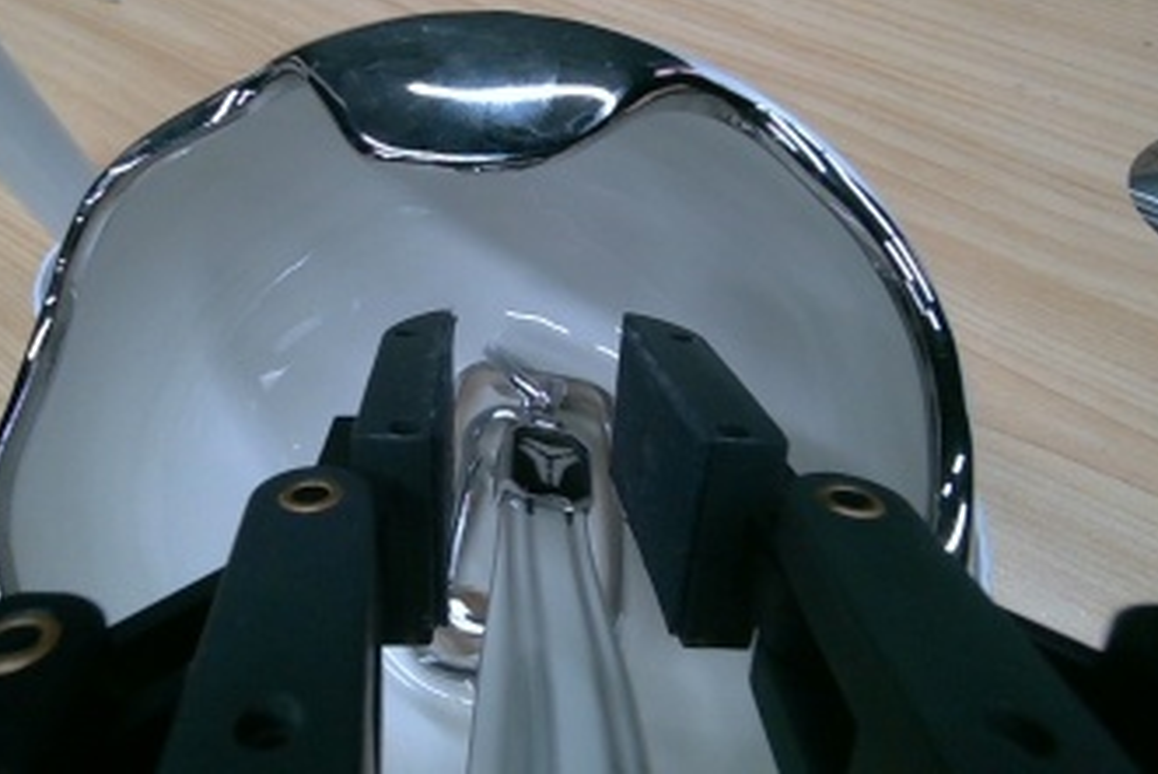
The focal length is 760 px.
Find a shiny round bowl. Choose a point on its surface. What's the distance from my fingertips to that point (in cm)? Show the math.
Where the fingertips would meet: pixel (534, 397), depth ≈ 11.2 cm
Shiny round bowl: pixel (488, 166), depth ≈ 8.8 cm
Forward = object depth - fingertip depth = 8.8 - 11.2 = -2.4 cm
Right of the fingertips ≈ -0.7 cm
Down from the fingertips ≈ -2.8 cm
Straight-line distance = sqrt(forward^2 + right^2 + down^2) = sqrt((-2.4)^2 + (-0.7)^2 + (-2.8)^2) = 3.8 cm
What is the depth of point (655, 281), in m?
0.141
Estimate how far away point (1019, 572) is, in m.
0.164
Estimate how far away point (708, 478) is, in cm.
7.5
